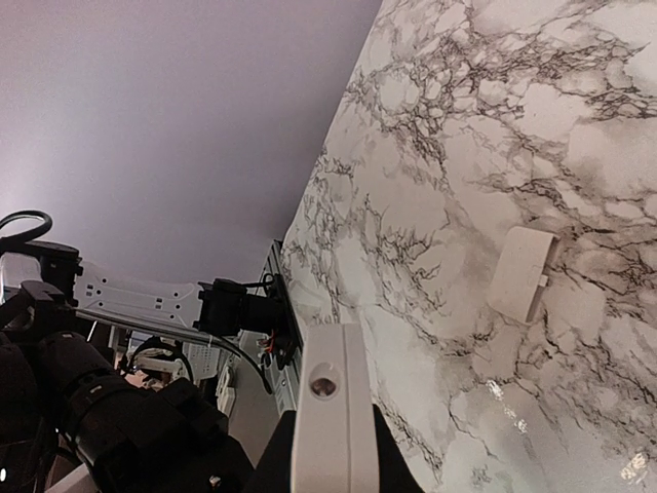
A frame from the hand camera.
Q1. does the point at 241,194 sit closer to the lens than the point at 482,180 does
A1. no

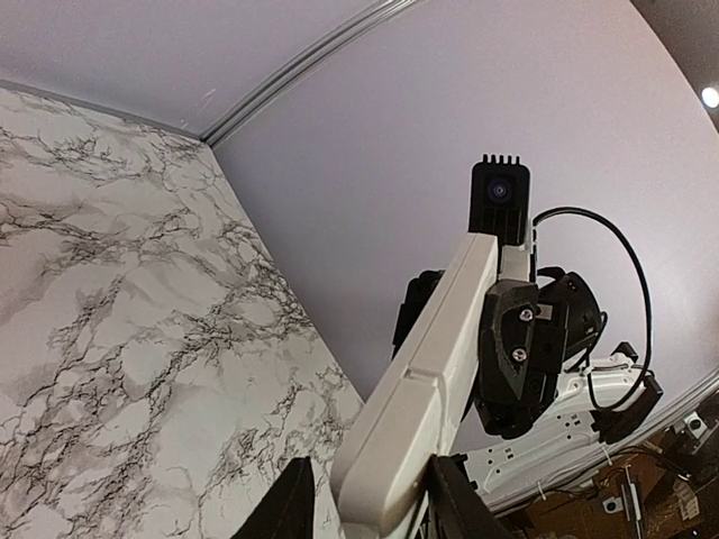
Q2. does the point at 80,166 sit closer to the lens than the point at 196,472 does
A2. no

